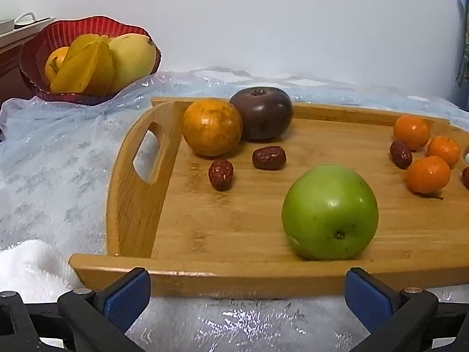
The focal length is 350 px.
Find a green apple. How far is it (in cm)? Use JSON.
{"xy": [329, 213], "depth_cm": 18.3}
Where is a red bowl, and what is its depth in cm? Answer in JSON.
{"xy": [39, 56], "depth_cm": 42.2}
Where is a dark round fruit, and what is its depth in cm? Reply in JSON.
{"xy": [262, 114], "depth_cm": 32.0}
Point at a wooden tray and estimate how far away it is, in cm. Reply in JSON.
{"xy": [205, 273], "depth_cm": 17.9}
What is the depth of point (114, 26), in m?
0.519
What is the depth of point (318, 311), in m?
0.193
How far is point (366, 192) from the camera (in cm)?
19.0
